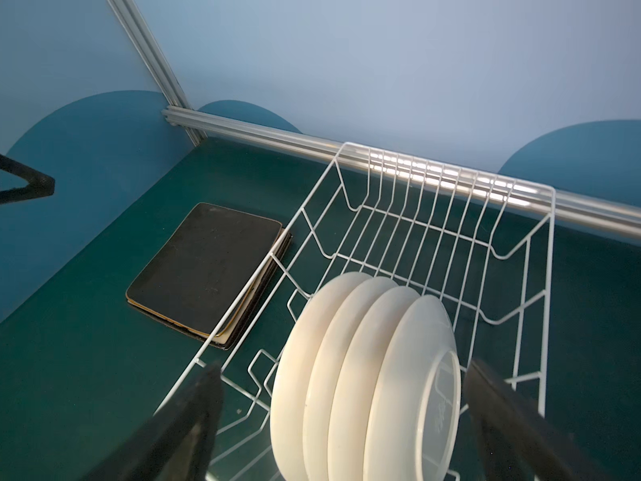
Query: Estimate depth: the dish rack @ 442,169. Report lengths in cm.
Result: 42.8 centimetres.
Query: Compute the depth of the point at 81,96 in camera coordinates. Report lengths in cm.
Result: 58.0 centimetres.
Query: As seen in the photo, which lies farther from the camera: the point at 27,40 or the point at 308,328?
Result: The point at 27,40.
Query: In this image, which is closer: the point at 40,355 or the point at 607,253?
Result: The point at 607,253.
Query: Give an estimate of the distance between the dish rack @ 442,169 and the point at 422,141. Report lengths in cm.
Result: 7.4 centimetres.
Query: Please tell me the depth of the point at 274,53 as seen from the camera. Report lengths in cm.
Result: 49.4 centimetres.
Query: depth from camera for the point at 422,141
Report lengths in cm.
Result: 47.1 centimetres.
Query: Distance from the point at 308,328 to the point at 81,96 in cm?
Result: 69.4 centimetres.
